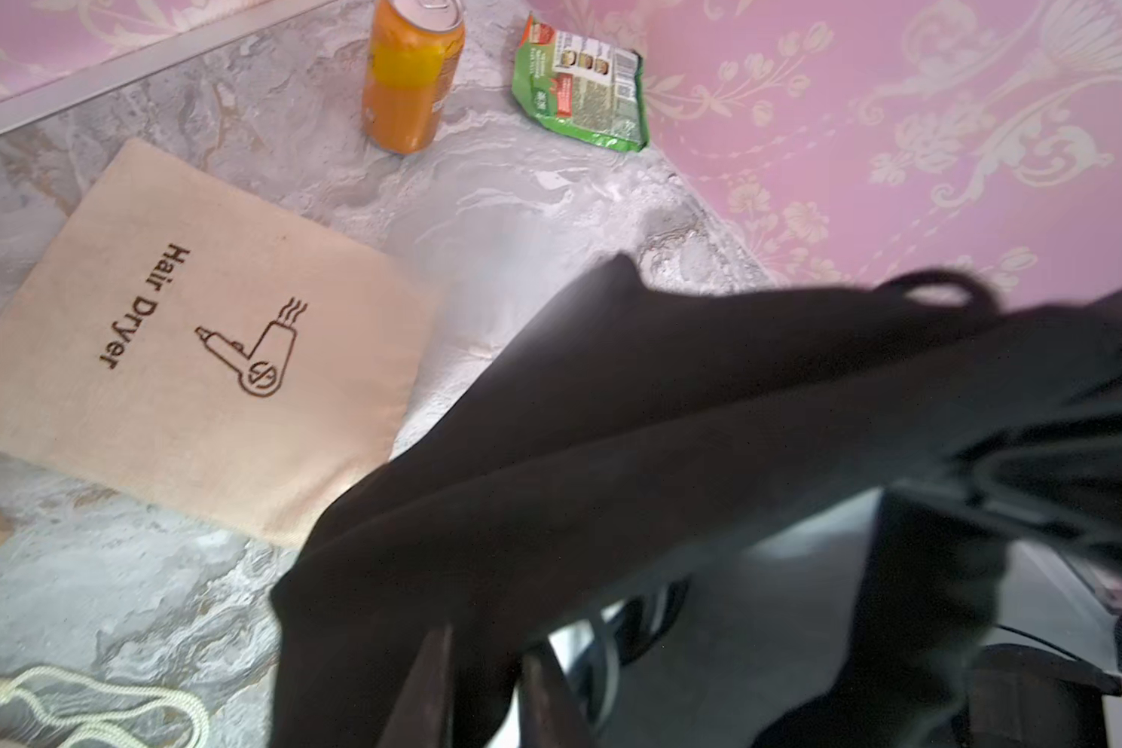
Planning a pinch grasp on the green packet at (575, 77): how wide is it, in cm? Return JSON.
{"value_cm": 13.9}
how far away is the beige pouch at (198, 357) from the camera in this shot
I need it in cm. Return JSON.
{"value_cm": 33.4}
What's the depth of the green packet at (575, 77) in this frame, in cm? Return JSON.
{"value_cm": 51.2}
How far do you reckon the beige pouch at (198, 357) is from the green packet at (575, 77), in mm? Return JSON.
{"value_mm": 424}
